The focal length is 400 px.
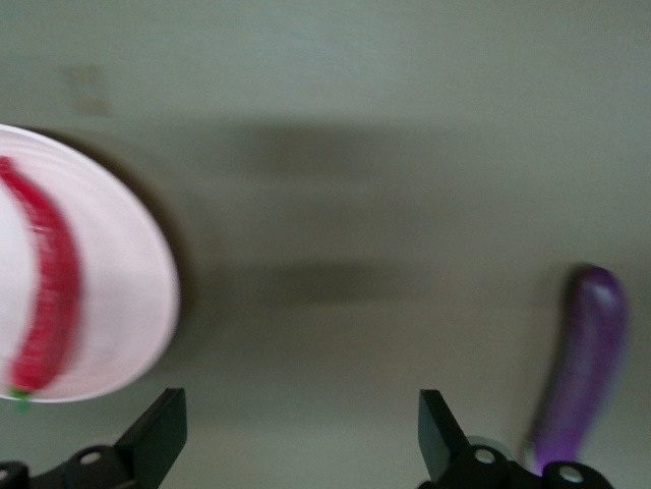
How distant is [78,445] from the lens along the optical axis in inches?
13.39

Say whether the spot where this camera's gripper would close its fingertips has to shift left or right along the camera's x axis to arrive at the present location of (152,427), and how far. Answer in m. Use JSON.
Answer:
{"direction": "left", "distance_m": 0.045}

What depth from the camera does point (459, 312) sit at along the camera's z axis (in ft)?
1.036

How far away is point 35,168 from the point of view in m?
0.245

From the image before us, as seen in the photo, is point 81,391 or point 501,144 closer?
point 501,144

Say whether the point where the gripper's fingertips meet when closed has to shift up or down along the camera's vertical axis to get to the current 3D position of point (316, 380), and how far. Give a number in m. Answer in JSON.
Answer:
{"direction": "down", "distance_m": 0.048}

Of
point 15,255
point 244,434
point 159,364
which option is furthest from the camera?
point 244,434

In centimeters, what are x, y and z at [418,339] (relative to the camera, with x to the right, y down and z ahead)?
(7.4, 7.4, 32.3)

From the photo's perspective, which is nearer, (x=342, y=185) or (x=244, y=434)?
(x=342, y=185)

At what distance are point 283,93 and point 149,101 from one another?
0.277 ft

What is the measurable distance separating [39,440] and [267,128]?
1.080 feet

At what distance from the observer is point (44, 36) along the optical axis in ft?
0.755

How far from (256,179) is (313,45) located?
9.2 cm

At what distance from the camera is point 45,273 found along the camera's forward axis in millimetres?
255

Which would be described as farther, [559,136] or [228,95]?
[559,136]

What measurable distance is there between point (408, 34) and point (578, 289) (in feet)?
0.733

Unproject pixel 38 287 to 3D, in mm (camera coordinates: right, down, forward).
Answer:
(-192, 26, 258)

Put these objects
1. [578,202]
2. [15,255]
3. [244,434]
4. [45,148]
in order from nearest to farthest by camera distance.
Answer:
[45,148]
[15,255]
[578,202]
[244,434]

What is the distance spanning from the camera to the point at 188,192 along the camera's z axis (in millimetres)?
268

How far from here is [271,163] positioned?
26.5cm

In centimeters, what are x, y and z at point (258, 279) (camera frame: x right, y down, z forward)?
(-5.2, 2.3, 29.5)

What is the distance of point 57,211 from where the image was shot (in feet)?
0.828

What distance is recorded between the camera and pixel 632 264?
12.23 inches

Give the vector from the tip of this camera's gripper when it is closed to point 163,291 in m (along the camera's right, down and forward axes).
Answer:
(-0.104, -0.032, 0.109)

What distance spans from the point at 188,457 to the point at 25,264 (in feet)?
0.695

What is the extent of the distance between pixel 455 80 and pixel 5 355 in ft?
1.223

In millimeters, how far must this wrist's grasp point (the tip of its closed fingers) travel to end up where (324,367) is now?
167
